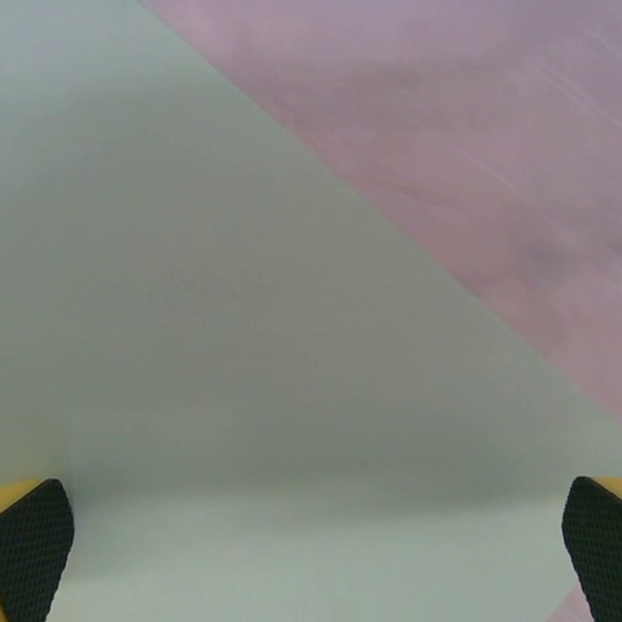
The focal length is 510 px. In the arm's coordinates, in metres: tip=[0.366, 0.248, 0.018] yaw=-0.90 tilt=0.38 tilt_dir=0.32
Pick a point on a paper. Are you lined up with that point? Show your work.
Paper: at (543, 139)
Going straight down, the gripper lands at: (311, 487)
Error right in the picture ≈ 0.045 m
Error up in the picture ≈ 0.066 m
Picture right, in the arm's axes = (cos(yaw), sin(yaw)) = (cos(-0.90), sin(-0.90)) = (0.622, -0.783)
Picture up, in the arm's axes = (-sin(yaw), cos(yaw)) = (0.783, 0.622)
Move = error right × picture right + error up × picture up = 0.045 × (0.622, -0.783) + 0.066 × (0.783, 0.622) = (0.080, 0.006) m
Goal = tip + move = (0.366, 0.248) + (0.080, 0.006) = (0.446, 0.254) m
Length of the move = √(0.080² + 0.006²) = 0.080 m
Lined up (within 0.02 m)? 0.080 ≥ 0.02, so no
